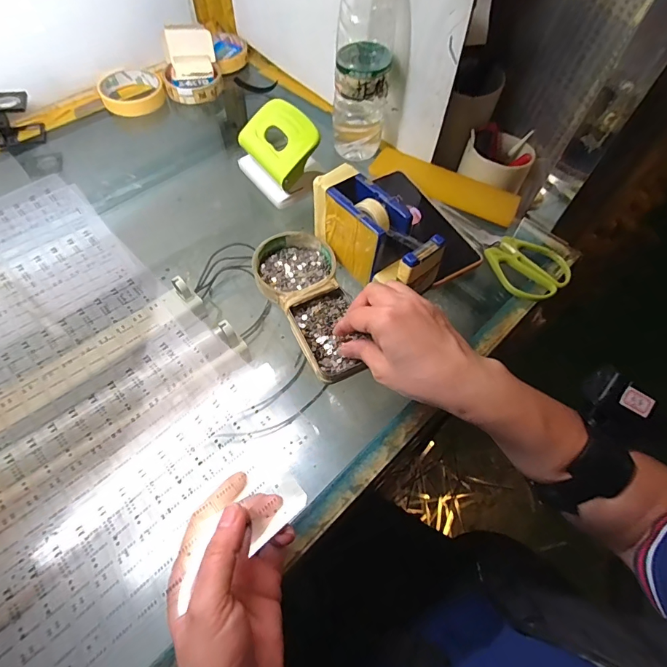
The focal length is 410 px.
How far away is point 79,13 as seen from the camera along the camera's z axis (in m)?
0.548

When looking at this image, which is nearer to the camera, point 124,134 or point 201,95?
point 201,95

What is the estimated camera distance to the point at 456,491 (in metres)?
1.102

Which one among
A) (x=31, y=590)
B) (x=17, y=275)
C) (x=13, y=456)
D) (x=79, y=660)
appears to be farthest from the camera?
(x=17, y=275)

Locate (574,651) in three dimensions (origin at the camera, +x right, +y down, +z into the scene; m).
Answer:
(0.128, 0.169, 0.217)

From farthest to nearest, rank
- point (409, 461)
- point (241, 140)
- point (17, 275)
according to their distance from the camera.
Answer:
point (409, 461), point (241, 140), point (17, 275)

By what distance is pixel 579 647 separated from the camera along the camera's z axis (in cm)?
21.8

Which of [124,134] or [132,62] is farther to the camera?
[124,134]

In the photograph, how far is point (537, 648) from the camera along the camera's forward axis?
22.9 centimetres

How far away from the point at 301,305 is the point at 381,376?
0.123 meters

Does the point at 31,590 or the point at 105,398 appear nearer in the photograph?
the point at 31,590

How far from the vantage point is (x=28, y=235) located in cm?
45.1

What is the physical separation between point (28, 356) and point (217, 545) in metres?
0.268

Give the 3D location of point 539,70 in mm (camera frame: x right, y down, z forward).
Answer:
(246, -313, 488)

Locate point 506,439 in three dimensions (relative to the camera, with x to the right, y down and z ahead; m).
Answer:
(0.127, 0.078, 0.300)

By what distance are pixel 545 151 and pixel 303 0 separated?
14.56 inches

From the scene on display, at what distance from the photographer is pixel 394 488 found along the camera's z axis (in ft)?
3.599

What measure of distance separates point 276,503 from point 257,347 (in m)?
0.335

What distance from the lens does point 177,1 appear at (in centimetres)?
60.4

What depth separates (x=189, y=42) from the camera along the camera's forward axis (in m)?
0.587

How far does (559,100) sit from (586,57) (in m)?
0.051

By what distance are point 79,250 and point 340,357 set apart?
0.310m

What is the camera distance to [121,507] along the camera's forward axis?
295 millimetres
